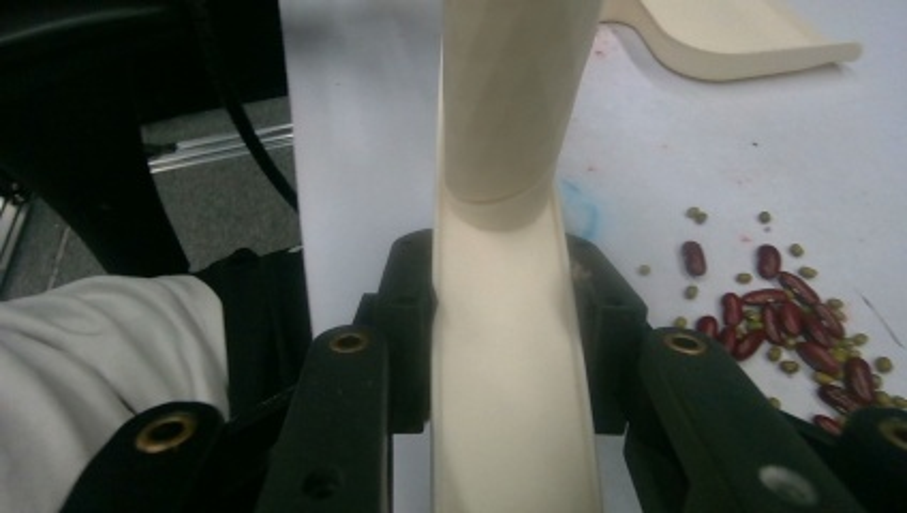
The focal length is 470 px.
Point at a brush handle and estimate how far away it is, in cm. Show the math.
Pixel: (503, 266)
Opposite edges: (433, 256), (567, 256)
Span in pixels = 567 - 433 = 134 px
True span ≈ 2.7 cm
Distance from the camera = focal length × true span / span in pixels = 470 × 2.7 / 134 = 9.5 cm
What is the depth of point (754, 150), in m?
0.226
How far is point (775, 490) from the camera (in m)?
0.047
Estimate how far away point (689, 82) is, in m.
0.257
